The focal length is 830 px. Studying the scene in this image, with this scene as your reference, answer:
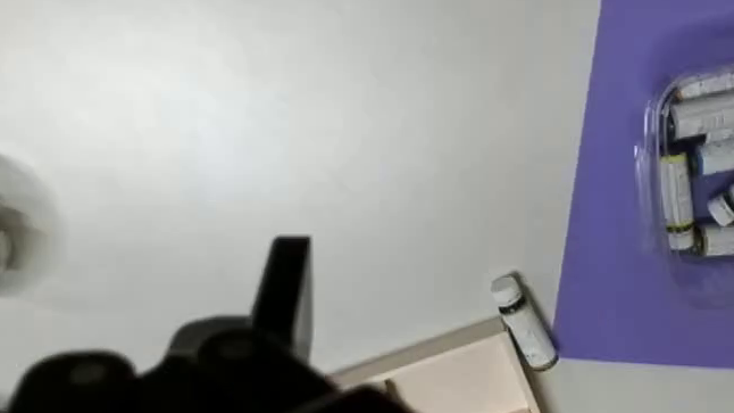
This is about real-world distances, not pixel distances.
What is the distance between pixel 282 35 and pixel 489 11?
14.9 centimetres

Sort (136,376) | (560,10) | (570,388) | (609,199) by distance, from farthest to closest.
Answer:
(570,388)
(609,199)
(560,10)
(136,376)

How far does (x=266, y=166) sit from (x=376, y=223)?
0.310 feet

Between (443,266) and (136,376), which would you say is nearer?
(136,376)

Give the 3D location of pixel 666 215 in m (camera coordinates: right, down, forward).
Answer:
(0.222, 0.006, 0.614)

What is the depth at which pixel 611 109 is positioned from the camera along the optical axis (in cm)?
61.0

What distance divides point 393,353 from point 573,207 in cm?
18.5

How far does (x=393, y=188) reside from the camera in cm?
63.3

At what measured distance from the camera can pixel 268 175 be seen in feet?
2.069

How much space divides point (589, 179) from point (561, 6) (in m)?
0.131

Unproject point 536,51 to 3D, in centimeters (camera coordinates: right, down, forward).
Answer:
(12.3, -11.2, 59.7)

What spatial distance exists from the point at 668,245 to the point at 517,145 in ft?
0.455

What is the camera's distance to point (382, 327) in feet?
2.202

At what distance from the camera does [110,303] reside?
66.7cm

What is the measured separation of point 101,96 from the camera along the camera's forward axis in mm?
611

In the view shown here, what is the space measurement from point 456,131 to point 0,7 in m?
0.337

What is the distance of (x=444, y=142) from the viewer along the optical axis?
0.620 metres

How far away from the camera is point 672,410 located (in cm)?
69.2

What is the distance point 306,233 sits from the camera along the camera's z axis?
64.6 centimetres

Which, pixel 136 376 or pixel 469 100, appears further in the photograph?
pixel 469 100

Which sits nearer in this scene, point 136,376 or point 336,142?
point 136,376

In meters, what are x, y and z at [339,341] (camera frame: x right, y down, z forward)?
(-0.022, 0.109, 0.676)

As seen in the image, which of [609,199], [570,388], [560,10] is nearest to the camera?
[560,10]
